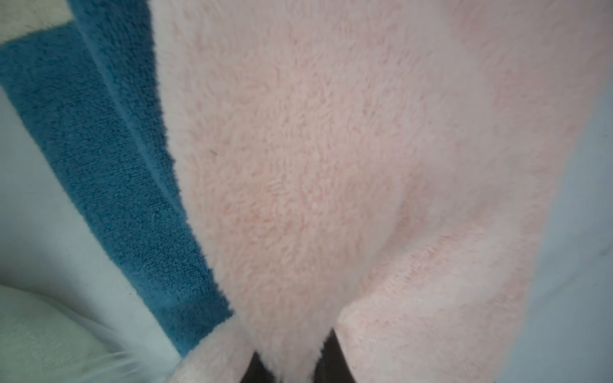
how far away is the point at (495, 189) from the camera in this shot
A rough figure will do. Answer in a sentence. The camera is 11 cm from the point at (495, 189).
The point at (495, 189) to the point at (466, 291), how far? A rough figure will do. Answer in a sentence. My estimate is 5 cm.
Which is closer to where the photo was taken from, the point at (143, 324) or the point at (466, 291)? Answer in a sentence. That's the point at (466, 291).
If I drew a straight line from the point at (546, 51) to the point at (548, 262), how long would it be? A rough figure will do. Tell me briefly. Approximately 11 cm.
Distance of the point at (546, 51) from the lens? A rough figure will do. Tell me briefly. Roughly 10 cm from the viewpoint.
